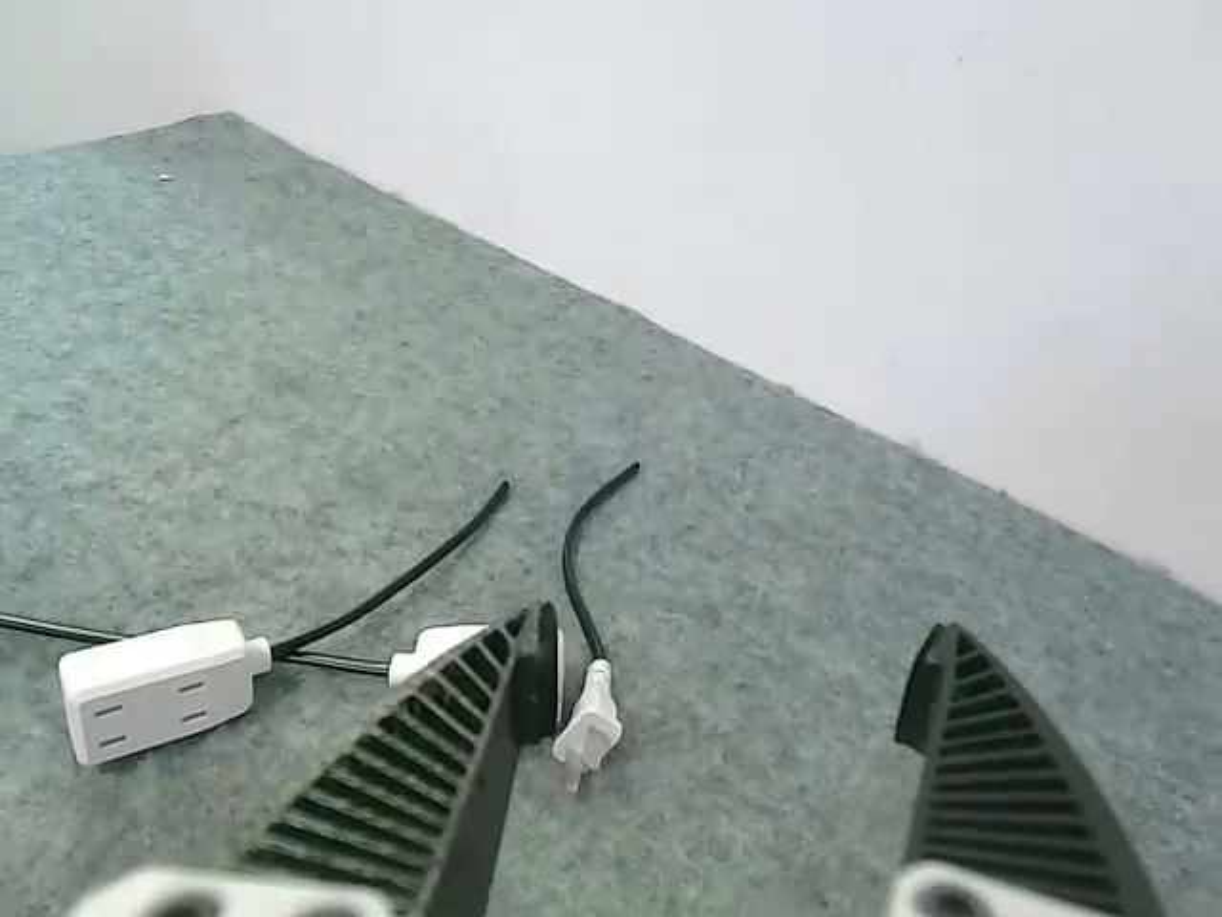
the outlet socket - width:
0.033 meters
nearer of the loose plug and the bench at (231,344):
the loose plug
